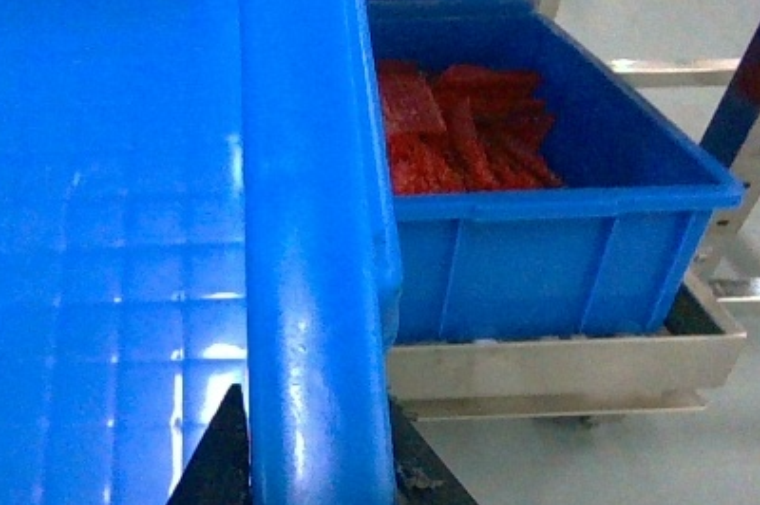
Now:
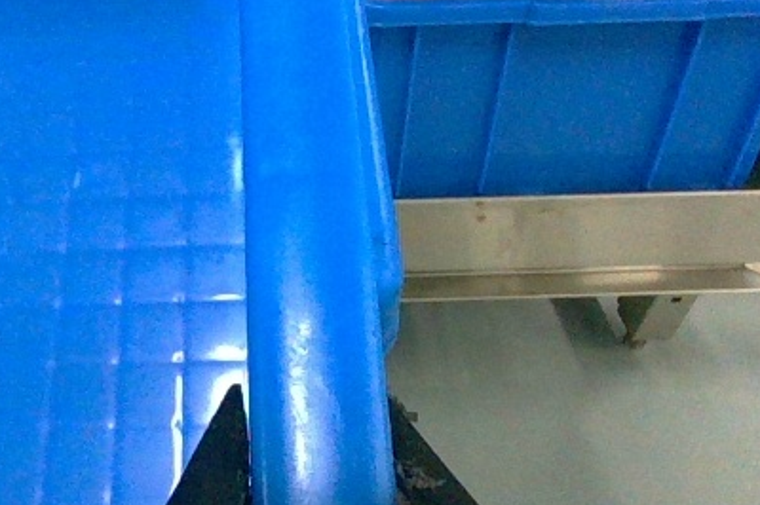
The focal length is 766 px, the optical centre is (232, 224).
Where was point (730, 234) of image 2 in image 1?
[648, 370]
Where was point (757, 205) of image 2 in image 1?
[668, 349]
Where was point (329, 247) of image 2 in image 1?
moved
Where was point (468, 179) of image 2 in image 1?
[427, 325]
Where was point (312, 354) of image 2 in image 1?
moved
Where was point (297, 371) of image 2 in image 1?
moved
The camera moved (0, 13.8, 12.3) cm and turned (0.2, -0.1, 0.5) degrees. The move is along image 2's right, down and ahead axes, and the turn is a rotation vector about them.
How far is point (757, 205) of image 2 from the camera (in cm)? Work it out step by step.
Same point in image 1: (668, 349)
Lens distortion: small
Without the rotation = (668, 349) rotated by (-0.2, 0.1, -0.5) degrees = (671, 348)
Parallax in y = 348 − 205 = 143 px
Pixels from centre = 348 − 224 = 124 px
Depth = (focal length × move down − pixels from centre × move ahead) ÷ parallax = (766 × 13.8 − 124 × 12.3) ÷ 143 = (10570.8 − 1525.2) ÷ 143 = 9045.6 ÷ 143 = 63.3 cm
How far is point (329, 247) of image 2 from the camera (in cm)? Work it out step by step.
Same point in image 1: it moved, so can't triangulate
Estimated depth ≈ 9.4 cm
